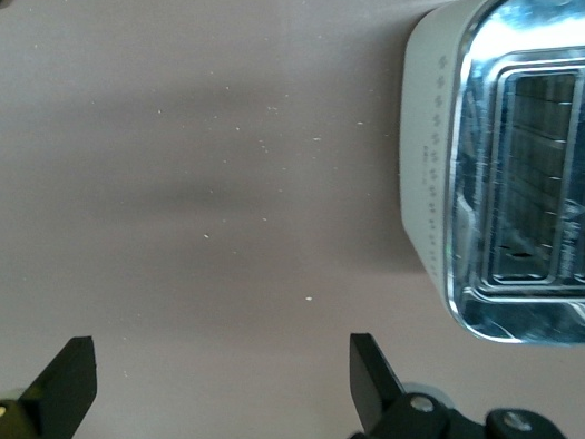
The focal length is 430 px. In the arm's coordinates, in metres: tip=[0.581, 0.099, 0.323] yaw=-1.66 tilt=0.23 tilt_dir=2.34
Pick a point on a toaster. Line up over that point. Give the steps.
Toaster: at (506, 150)
Where the gripper would land: (283, 156)
Gap right in the image ≈ 0.153 m
Gap up in the image ≈ 0.046 m
Image right, in the arm's axes = (cos(yaw), sin(yaw)) = (cos(-1.66), sin(-1.66)) = (-0.089, -0.996)
Image up, in the arm's axes = (-sin(yaw), cos(yaw)) = (0.996, -0.089)
Move = gap right · image right + gap up · image up = 0.153 · (-0.089, -0.996) + 0.046 · (0.996, -0.089) = (0.032, -0.156) m
Target = tip + move = (0.581, 0.099) + (0.032, -0.156) = (0.613, -0.057) m
Distance to move = √(0.032² + (-0.156)²) = 0.159 m
Lined up before the move (within 0.02 m)? 0.159 ≥ 0.02, so no
